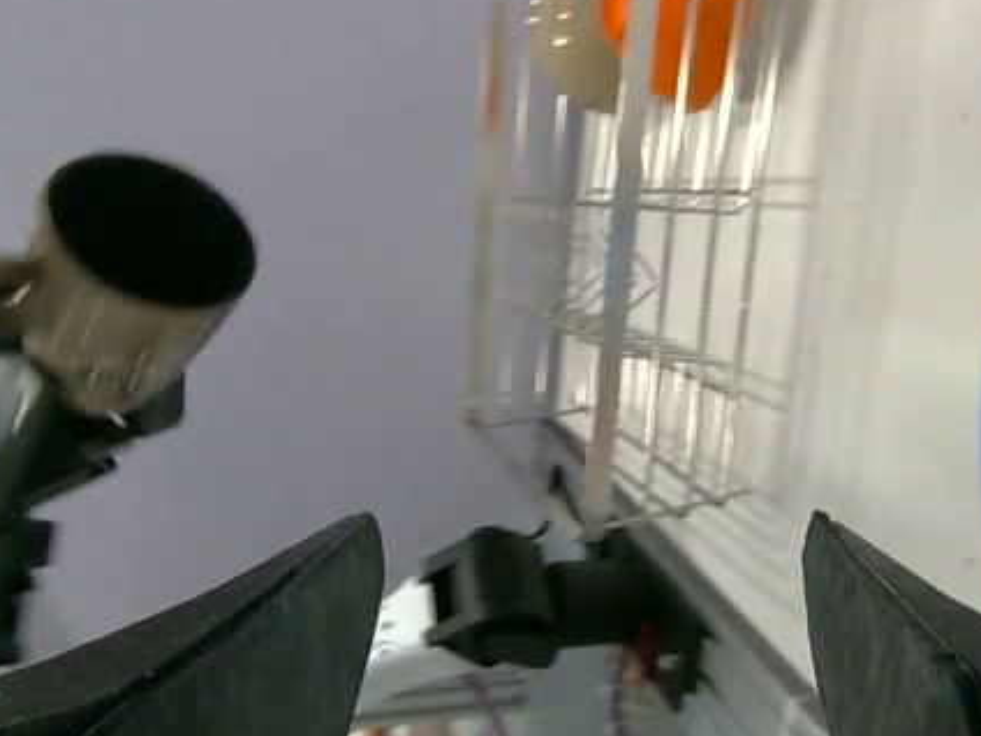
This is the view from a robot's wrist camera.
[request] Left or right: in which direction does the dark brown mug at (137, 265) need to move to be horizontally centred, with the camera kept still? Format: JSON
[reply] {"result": "right"}
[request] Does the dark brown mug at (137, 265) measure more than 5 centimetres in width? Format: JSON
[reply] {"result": true}
